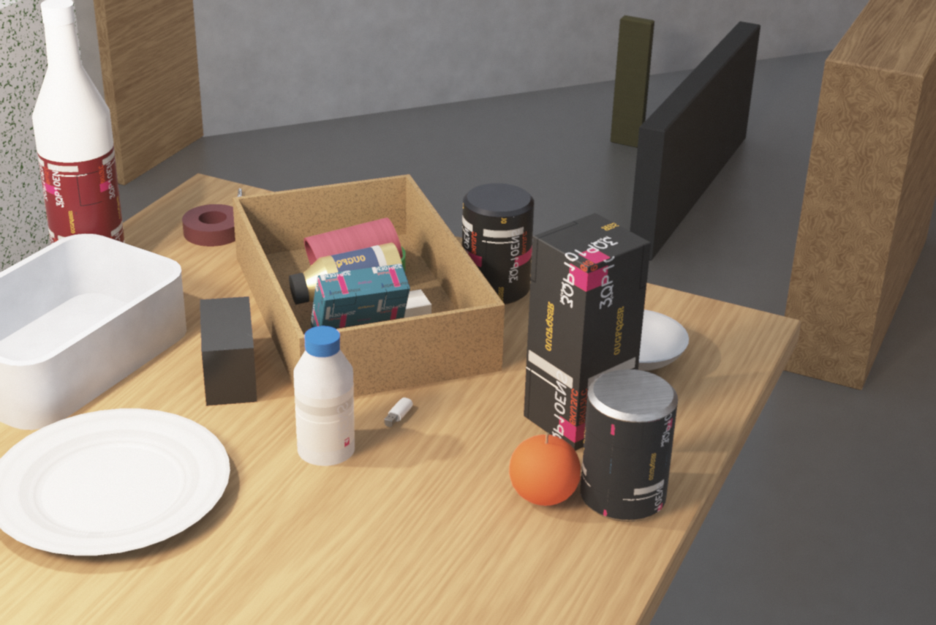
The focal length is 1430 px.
Q1. How far off is the plug near (398, 411) from the box near (360, 297), in m?
A1. 0.11 m

Q2. what depth is the box near (360, 297) at
Report lengths in m.
A2. 1.33 m

Q3. Does point (229, 219) lie farther from the camera than the plug near (398, 411)?
A3. yes

Q4. In this picture, how far from the camera is the bottle near (324, 399), in m?
A4. 1.22 m

Q5. Which has the lower depth value, point (24, 350) or point (5, 564)?
A5. point (5, 564)

Q6. What's the distance from my viewpoint to point (435, 470), in m?
A6. 1.26 m

Q7. Please determine whether point (613, 497) is closer to the camera than point (685, 131).
A7. yes

